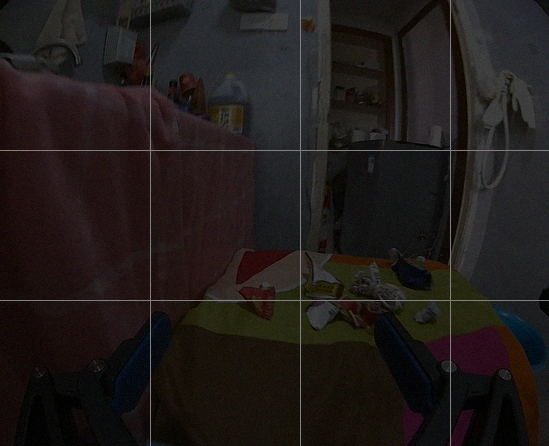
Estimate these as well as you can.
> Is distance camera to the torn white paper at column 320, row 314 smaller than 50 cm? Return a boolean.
true
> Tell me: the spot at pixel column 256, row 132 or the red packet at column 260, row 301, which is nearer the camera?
the red packet at column 260, row 301
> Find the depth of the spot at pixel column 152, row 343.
8.1 cm
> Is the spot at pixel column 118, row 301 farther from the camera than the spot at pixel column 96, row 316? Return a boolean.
true
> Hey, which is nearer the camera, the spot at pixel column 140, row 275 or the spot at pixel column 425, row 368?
the spot at pixel column 425, row 368
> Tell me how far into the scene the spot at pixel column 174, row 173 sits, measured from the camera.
19.8 cm
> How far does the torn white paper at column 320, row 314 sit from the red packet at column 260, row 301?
7.4 cm
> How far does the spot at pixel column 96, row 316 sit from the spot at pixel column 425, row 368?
15.4 cm
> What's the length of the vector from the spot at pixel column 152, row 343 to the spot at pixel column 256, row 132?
78.8 cm
